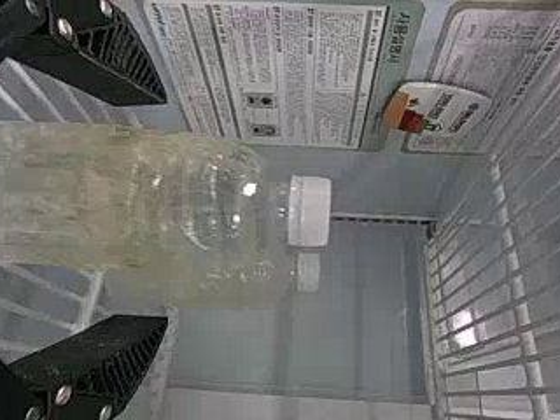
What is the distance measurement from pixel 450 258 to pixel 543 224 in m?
0.15

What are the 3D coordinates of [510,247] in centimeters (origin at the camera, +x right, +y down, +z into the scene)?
(15.2, 2.5, 24.1)

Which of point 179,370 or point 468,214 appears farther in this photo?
point 179,370

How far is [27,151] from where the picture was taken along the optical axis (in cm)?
15.5

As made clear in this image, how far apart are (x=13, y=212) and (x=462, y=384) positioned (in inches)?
13.37

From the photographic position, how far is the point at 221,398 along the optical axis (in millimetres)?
378

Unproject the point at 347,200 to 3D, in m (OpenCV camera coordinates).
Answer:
(0.073, -0.010, 0.404)

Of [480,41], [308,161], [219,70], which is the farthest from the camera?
[308,161]

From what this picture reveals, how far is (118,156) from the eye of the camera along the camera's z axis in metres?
0.15

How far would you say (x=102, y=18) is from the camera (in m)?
0.14

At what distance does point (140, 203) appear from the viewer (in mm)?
145

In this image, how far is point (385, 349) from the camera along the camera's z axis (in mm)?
401

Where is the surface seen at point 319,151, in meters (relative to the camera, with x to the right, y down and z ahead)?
(0.035, -0.051, 0.330)

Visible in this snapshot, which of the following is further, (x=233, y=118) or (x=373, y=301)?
(x=373, y=301)

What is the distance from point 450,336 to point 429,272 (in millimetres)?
88

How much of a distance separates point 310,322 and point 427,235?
164 mm

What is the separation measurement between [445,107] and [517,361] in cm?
17.2

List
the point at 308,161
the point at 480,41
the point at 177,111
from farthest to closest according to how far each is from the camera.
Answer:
the point at 308,161 → the point at 177,111 → the point at 480,41

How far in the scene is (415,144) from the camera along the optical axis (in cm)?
30.4

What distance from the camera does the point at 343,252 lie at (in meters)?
0.45

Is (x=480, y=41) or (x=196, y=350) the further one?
(x=196, y=350)

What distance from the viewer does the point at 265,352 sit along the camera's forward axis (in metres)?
0.41

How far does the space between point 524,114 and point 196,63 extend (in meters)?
0.22
